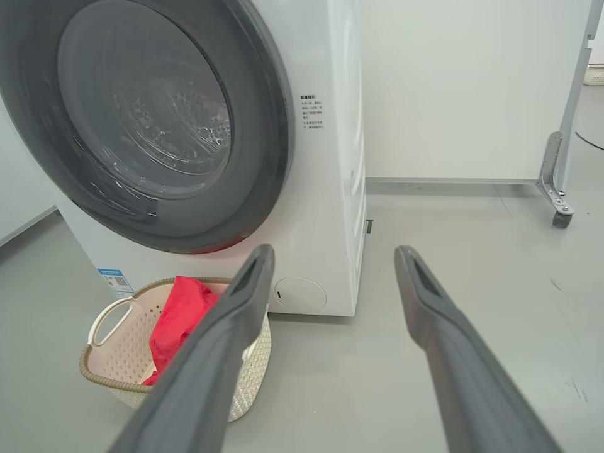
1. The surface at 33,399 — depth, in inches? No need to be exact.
23 in
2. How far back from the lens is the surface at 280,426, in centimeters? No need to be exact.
49 cm
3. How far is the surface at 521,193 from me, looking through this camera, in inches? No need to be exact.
40 in
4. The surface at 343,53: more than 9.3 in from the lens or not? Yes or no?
Yes
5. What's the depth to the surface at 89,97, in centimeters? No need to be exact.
53 cm
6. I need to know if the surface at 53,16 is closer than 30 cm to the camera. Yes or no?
No
